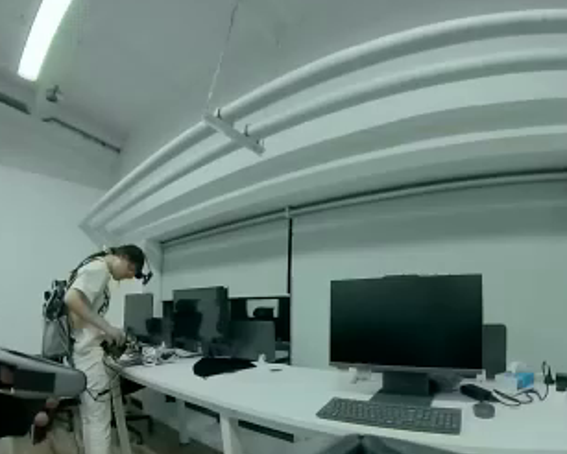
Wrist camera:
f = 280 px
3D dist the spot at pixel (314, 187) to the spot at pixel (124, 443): 2.21 meters
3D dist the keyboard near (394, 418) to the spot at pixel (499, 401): 0.39 meters
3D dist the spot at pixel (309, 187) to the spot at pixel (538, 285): 1.41 meters
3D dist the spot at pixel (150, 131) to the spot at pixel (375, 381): 3.62 meters
